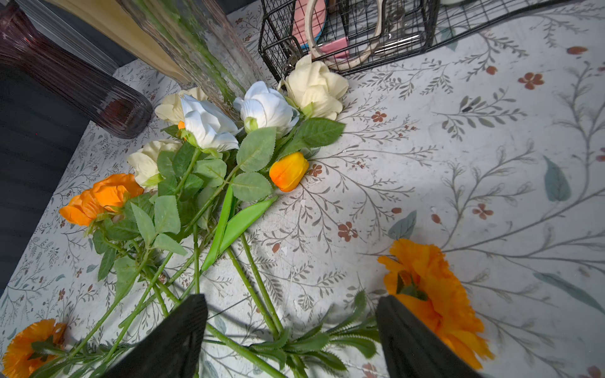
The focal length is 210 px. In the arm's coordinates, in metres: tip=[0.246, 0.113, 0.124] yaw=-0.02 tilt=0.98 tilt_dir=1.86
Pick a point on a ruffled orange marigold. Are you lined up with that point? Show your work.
Ruffled orange marigold: pixel (421, 280)
Spot straight below the gripper: (347, 300)
Offset right in the image ≈ 0.059 m
Offset up in the image ≈ 0.013 m
Image right, in the arm's axes = (cos(yaw), sin(yaw)) = (cos(-0.02), sin(-0.02)) = (1.000, -0.020)
Image up, in the arm's axes = (-sin(yaw), cos(yaw)) = (0.020, 1.000)
Move = offset right × image right + offset up × image up = 0.059 × (1.000, -0.020) + 0.013 × (0.020, 1.000) = (0.059, 0.012) m
New position = tip + move = (0.246, 0.113) + (0.059, 0.012) = (0.305, 0.125) m
Distance to move = √(0.059² + 0.012²) = 0.060 m
Lined up (within 0.02 m)? 0.060 ≥ 0.02, so no
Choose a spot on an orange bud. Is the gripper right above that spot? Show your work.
Orange bud: pixel (288, 169)
Spot straight below the gripper: (347, 300)
Offset right in the image ≈ -0.045 m
Offset up in the image ≈ 0.118 m
Image right, in the arm's axes = (cos(yaw), sin(yaw)) = (cos(-0.02), sin(-0.02)) = (1.000, -0.020)
Image up, in the arm's axes = (-sin(yaw), cos(yaw)) = (0.020, 1.000)
Move = offset right × image right + offset up × image up = -0.045 × (1.000, -0.020) + 0.118 × (0.020, 1.000) = (-0.043, 0.119) m
New position = tip + move = (0.246, 0.113) + (-0.043, 0.119) = (0.203, 0.232) m
Distance to move = √((-0.043)² + 0.119²) = 0.127 m
Lined up (within 0.02 m)? 0.127 ≥ 0.02, so no
